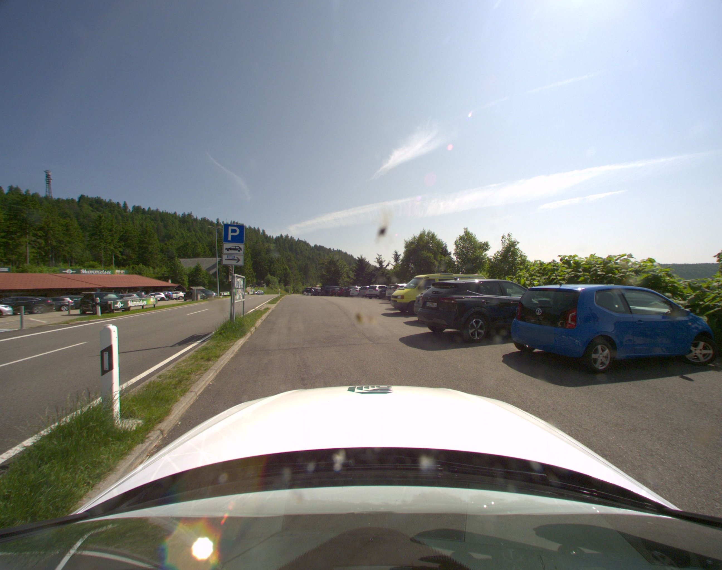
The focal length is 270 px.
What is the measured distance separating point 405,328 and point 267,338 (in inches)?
171

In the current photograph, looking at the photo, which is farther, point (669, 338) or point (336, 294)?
point (336, 294)

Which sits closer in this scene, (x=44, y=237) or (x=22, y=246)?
(x=22, y=246)

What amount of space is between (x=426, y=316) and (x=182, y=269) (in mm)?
88718

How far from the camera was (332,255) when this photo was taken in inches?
2378

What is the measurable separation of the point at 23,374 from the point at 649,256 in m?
14.8

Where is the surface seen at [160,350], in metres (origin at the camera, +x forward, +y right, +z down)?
(6.50, -4.96, 1.60)

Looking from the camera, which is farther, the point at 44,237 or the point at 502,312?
the point at 44,237

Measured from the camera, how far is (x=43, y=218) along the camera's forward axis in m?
67.9

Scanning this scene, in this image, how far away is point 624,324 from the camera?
4.60 metres

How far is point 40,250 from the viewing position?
7774cm

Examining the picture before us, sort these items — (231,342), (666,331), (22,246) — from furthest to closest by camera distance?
(22,246)
(231,342)
(666,331)

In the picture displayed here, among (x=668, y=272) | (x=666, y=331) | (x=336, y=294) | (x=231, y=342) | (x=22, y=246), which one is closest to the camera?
(x=666, y=331)

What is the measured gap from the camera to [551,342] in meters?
4.76

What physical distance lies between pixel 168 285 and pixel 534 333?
263ft

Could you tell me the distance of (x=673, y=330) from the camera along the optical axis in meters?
4.85

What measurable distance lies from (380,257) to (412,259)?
19314 mm

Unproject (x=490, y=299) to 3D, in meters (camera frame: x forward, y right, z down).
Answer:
(6.93, 3.18, 0.41)

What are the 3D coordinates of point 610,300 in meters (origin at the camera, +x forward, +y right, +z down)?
(4.95, 4.47, 0.31)

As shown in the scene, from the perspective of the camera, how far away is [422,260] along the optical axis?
35.7 meters

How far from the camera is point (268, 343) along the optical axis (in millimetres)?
7141

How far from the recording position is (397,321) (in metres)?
10.8

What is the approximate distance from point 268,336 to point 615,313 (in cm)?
814
